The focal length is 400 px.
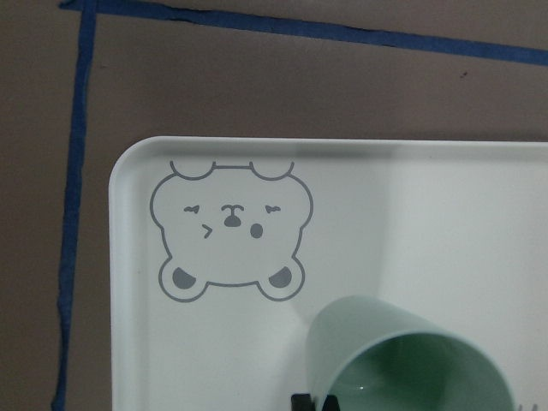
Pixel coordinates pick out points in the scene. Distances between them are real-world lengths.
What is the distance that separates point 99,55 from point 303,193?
0.153 meters

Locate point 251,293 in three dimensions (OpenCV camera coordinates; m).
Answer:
(-0.015, 0.058, 0.256)

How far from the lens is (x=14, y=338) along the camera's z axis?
0.251 metres

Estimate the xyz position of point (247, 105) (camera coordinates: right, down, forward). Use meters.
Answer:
(-0.017, -0.062, 0.251)

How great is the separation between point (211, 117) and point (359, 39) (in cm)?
10.7

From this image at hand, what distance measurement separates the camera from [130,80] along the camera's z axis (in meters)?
0.247

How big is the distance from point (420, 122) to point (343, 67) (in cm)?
6.2

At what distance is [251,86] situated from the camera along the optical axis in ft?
0.823

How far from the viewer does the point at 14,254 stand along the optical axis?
0.248m

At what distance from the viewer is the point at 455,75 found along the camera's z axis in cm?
25.8

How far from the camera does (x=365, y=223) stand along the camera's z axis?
0.258 meters

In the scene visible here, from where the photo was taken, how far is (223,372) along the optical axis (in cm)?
25.8

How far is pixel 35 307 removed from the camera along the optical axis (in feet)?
0.823

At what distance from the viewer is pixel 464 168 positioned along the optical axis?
259 millimetres

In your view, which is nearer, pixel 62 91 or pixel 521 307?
pixel 62 91

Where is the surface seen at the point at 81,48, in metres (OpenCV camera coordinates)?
(-0.119, -0.096, 0.244)

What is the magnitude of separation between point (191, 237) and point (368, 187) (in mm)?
118

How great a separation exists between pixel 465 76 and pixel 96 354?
0.983 ft

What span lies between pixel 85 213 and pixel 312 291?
15.3 cm

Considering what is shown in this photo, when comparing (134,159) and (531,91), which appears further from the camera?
(531,91)
